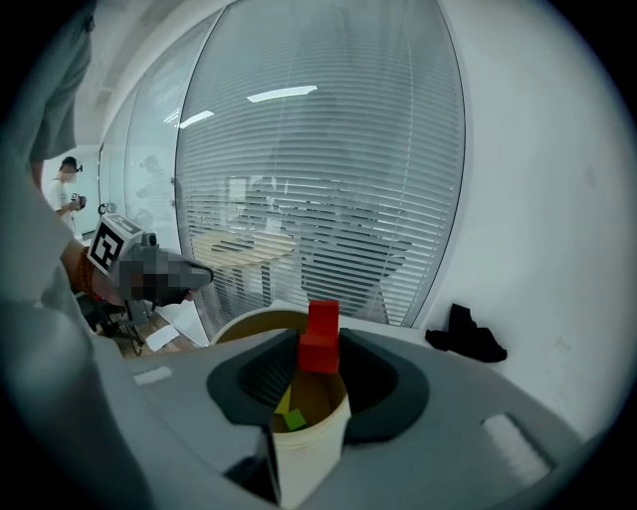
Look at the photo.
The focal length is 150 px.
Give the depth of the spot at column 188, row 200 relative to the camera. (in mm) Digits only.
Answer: 548
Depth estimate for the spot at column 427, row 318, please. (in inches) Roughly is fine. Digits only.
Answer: 17
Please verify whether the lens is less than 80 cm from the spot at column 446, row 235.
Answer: yes
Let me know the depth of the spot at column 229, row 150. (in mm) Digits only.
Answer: 437
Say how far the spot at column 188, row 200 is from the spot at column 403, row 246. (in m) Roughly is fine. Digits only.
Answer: 0.91
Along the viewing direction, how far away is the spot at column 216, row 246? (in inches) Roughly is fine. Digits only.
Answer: 23
